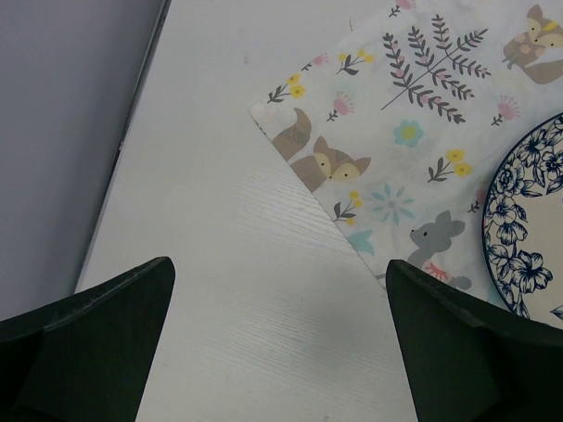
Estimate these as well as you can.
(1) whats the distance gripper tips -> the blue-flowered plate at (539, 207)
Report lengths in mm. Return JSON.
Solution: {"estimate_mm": 272}
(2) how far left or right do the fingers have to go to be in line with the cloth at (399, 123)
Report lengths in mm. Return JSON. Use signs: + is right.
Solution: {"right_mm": 103}
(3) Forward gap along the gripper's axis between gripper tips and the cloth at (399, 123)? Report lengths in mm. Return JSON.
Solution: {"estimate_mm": 204}
